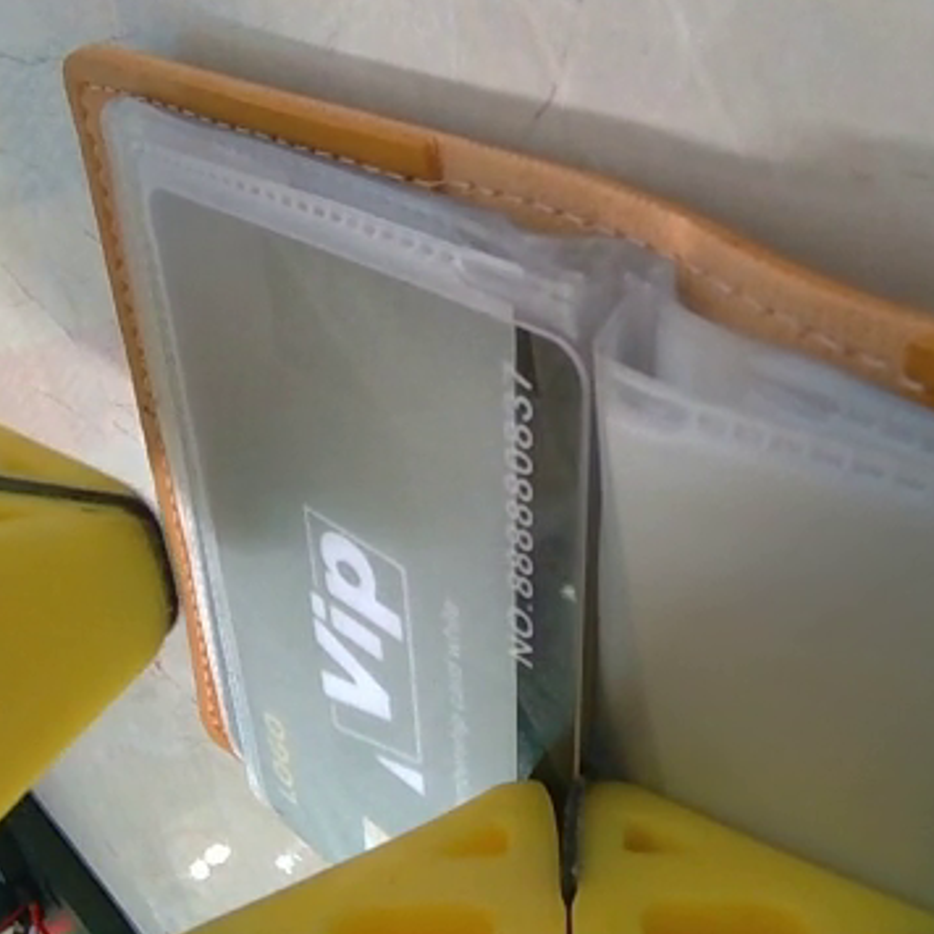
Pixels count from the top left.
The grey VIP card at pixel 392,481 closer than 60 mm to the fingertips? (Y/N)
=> Y
